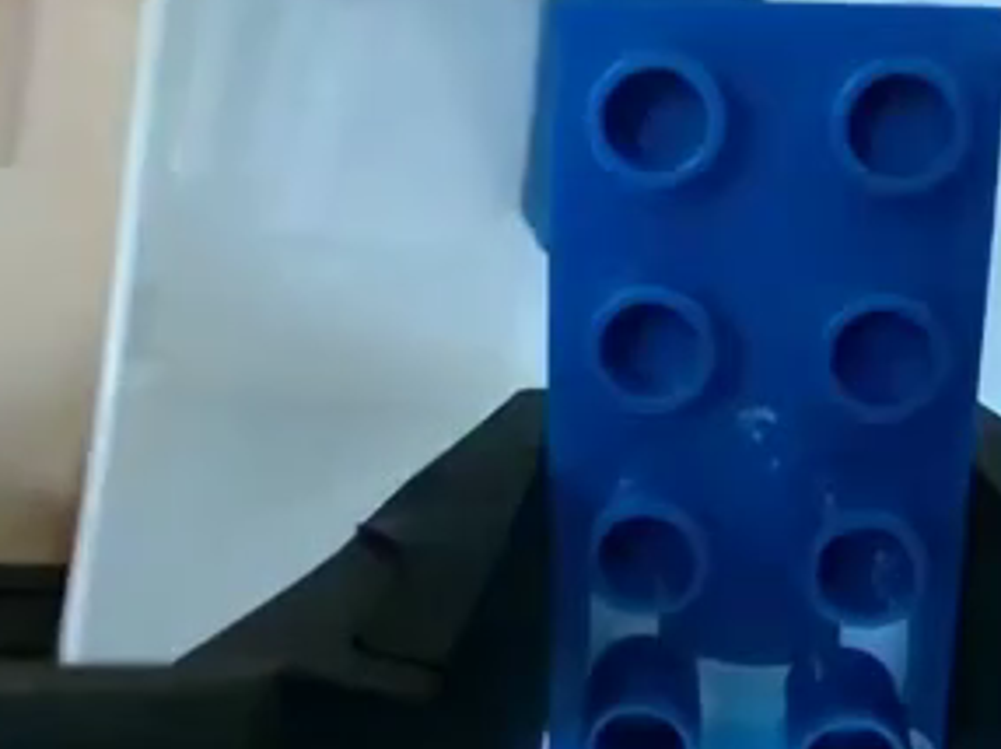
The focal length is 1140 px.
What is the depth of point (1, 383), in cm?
19.6
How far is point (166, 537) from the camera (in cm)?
21.9
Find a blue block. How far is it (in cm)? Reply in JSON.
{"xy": [771, 131], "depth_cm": 7.6}
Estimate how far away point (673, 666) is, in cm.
8.3
